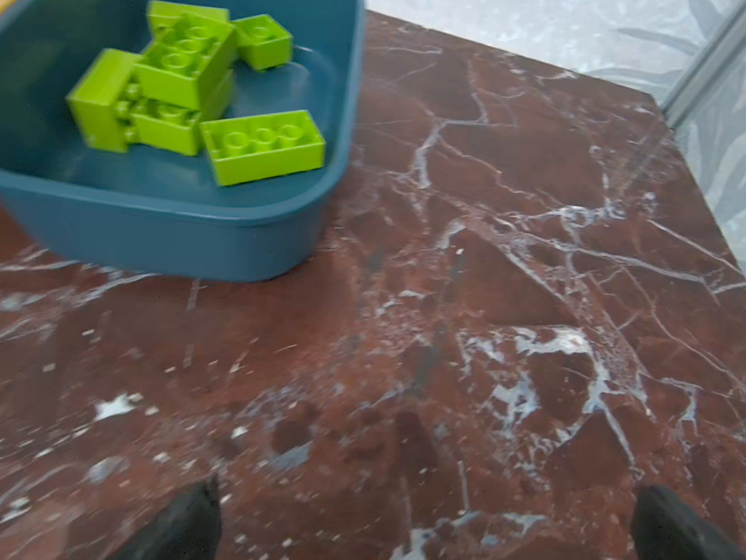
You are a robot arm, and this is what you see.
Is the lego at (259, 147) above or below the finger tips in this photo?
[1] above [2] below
1
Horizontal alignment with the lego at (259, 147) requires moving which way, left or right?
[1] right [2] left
2
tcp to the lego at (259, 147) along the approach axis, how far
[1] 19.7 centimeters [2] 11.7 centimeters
1
